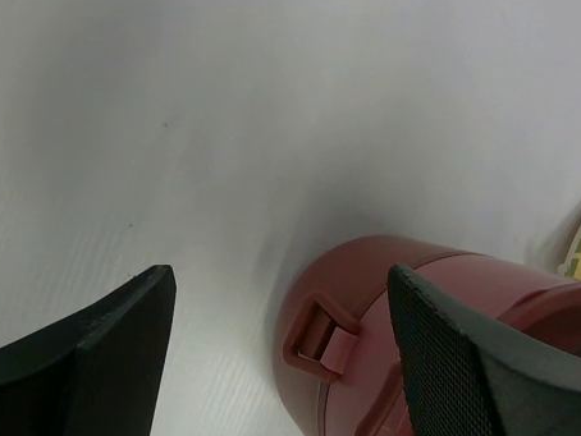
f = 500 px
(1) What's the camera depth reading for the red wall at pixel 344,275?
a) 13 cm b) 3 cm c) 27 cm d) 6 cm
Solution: c
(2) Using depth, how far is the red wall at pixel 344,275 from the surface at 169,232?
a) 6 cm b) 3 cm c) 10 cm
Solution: c
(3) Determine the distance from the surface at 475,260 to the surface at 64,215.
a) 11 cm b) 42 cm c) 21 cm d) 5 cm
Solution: c
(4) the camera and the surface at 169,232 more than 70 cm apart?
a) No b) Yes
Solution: a
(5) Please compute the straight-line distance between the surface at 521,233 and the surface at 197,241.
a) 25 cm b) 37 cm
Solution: a
